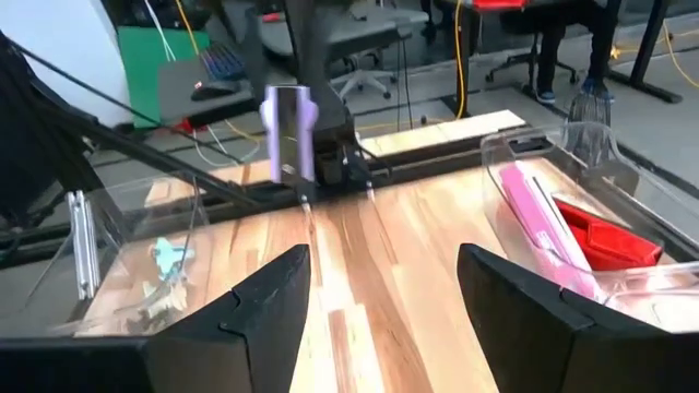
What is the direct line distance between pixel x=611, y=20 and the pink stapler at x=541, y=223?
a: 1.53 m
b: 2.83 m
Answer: b
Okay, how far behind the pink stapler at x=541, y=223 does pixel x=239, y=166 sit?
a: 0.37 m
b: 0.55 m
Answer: a
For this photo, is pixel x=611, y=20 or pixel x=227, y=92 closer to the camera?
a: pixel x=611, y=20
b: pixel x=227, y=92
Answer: b
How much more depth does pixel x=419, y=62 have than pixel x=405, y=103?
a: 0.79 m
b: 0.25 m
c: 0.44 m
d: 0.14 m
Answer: a
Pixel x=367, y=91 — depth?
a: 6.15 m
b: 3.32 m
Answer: b
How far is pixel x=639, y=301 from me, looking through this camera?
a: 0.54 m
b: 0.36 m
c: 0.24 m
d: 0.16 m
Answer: b
